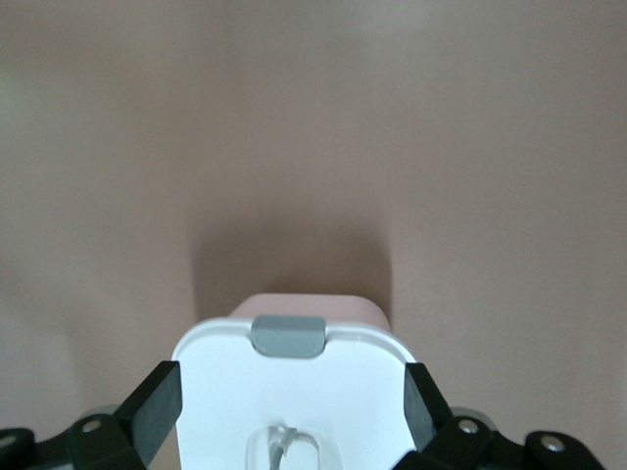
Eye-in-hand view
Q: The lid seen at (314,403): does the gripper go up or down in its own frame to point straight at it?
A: down
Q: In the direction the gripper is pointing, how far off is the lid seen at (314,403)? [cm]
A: 17.2 cm
